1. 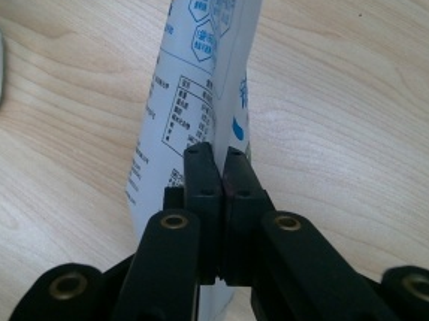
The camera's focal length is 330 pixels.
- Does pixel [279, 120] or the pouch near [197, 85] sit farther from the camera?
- pixel [279, 120]
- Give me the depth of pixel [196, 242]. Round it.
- 7cm
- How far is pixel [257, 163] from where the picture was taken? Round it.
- 22cm
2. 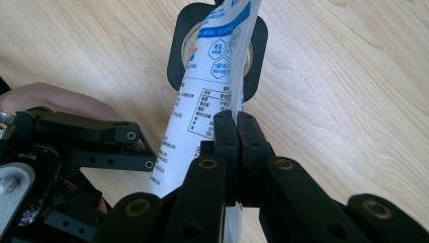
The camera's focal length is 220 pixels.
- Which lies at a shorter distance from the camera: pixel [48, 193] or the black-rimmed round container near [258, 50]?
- pixel [48, 193]
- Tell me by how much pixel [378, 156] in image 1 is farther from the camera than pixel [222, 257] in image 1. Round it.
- 14cm
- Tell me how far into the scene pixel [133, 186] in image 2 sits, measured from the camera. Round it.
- 26cm
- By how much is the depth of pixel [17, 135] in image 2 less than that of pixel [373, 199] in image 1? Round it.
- 11cm
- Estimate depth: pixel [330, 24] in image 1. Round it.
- 24cm
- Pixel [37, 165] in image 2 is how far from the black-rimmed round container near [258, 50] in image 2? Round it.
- 16cm
